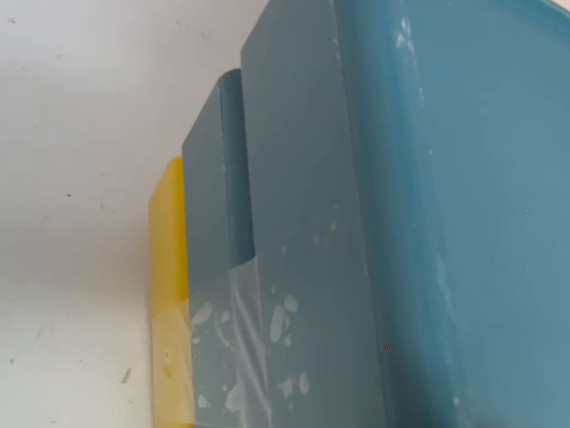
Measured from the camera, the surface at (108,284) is 28.7 centimetres away.
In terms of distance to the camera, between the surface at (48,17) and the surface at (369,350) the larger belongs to the surface at (48,17).
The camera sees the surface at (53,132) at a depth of 30.6 centimetres.
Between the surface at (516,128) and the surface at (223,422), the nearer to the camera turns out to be the surface at (516,128).
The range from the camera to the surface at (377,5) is 11.0 centimetres.
